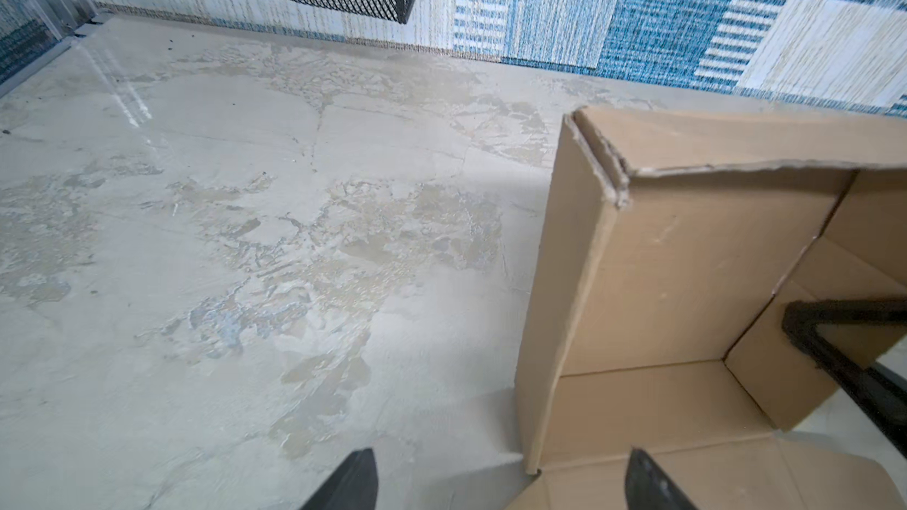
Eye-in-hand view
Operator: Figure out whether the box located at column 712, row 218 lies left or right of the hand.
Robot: right
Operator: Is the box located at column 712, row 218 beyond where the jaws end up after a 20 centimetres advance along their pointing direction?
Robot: nope
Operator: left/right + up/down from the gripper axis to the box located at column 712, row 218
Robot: 9.9 centimetres right, 3.0 centimetres up
